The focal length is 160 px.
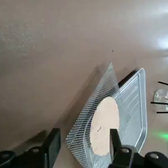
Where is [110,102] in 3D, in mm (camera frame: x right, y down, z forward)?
(40, 29, 238)

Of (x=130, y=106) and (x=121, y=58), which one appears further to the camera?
(x=130, y=106)

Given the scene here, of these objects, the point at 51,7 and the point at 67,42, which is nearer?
the point at 51,7

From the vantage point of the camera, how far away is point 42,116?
15.4 cm

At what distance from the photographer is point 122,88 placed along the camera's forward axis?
287 millimetres

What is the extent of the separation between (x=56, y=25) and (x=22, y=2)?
0.038 m

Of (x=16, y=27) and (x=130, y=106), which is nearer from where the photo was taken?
(x=16, y=27)

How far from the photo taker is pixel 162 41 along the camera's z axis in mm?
567

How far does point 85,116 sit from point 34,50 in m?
0.102

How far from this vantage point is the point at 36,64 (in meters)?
0.144

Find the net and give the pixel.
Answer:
(85, 124)

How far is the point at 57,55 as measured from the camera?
0.163m

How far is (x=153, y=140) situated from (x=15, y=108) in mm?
564

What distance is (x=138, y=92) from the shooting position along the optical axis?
0.377 meters

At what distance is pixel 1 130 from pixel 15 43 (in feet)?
0.222

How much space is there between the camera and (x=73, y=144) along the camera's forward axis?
189 millimetres

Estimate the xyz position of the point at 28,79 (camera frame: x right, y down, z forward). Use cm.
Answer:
(-4.7, -0.4, 13.9)

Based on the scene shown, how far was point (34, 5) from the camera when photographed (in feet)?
0.454
